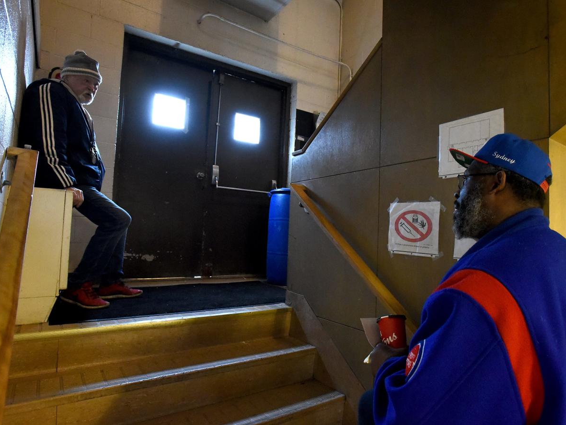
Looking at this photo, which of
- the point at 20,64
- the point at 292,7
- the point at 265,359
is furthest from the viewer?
the point at 292,7

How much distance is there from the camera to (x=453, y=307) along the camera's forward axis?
2.21 ft

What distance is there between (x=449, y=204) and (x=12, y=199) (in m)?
1.66

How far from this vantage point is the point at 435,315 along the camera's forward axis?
2.40 feet

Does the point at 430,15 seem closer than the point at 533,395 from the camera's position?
No

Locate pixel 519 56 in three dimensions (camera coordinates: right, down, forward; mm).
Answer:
(919, -607, 1302)

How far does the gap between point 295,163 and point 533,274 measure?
6.62ft

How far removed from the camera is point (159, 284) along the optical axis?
2967 mm

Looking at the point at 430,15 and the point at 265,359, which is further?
the point at 265,359

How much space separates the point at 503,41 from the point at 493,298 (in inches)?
47.9

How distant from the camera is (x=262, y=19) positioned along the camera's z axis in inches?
140

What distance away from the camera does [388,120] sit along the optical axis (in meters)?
1.83

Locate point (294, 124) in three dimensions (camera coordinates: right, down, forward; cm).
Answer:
(14, -101, 383)

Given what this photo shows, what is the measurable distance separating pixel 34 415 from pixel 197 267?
2.04m

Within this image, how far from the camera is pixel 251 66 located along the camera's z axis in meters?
3.53

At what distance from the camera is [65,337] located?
5.38 ft

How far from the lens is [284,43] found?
12.2 feet

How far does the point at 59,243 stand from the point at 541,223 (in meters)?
2.06

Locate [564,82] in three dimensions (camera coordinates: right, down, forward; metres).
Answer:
(0.99, -0.46, 1.17)

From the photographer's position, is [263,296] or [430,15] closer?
[430,15]

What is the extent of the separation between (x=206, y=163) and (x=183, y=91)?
74 centimetres

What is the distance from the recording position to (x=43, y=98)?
1.81m

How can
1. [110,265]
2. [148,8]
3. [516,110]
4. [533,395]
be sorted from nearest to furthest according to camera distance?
[533,395] → [516,110] → [110,265] → [148,8]
